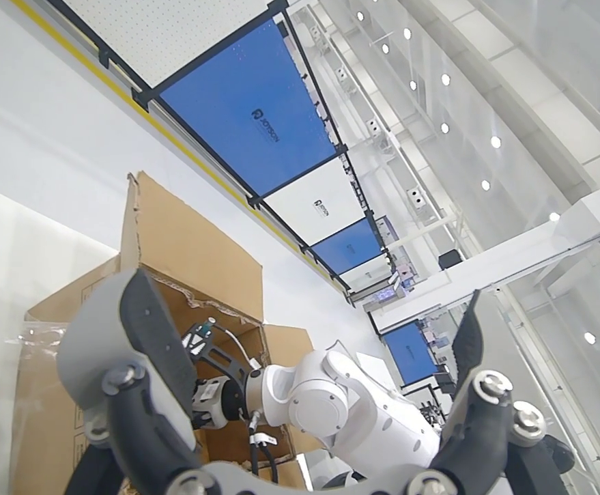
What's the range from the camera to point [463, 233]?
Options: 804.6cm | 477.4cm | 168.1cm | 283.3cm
804.6cm
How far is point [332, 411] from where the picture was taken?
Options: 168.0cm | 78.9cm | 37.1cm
37.1cm
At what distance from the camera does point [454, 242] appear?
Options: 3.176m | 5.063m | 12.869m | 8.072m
8.072m
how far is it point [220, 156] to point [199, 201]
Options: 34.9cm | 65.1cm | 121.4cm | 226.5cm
65.1cm
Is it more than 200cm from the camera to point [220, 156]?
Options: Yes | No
Yes
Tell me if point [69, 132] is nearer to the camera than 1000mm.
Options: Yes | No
No
